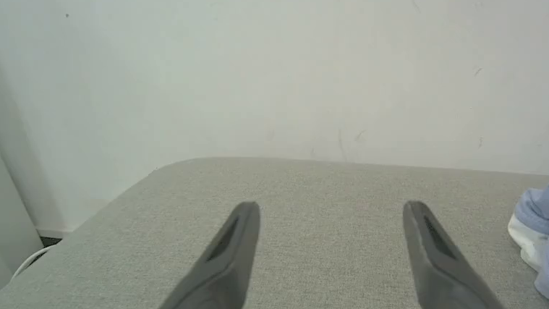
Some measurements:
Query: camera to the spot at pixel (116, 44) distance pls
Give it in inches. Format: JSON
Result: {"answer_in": 29.5}
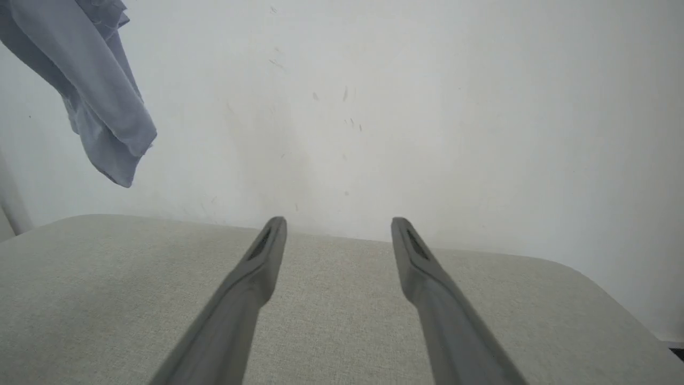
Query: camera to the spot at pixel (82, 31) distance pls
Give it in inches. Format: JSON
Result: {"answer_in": 8.7}
